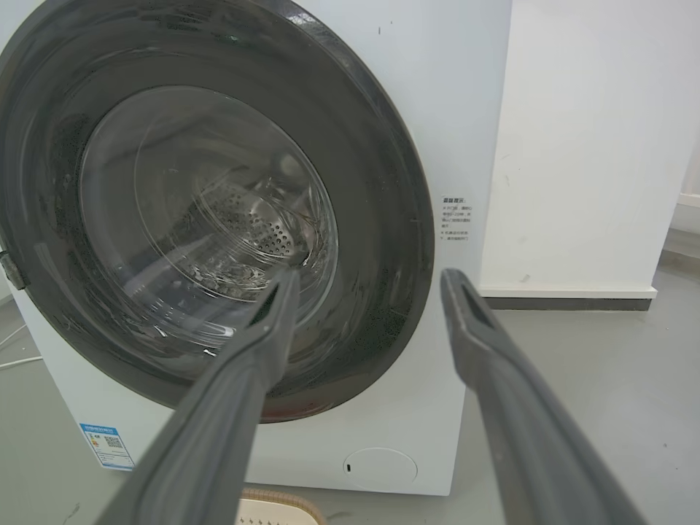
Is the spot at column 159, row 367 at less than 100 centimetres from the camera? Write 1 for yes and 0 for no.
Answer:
1
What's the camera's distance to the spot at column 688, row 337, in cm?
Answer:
About 88.9 centimetres.
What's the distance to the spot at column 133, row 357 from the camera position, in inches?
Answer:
About 19.0 inches.
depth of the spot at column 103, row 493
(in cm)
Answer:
About 63.4 centimetres.
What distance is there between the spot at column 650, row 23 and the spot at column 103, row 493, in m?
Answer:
About 1.435 metres.
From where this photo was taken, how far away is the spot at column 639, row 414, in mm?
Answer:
About 695 millimetres.
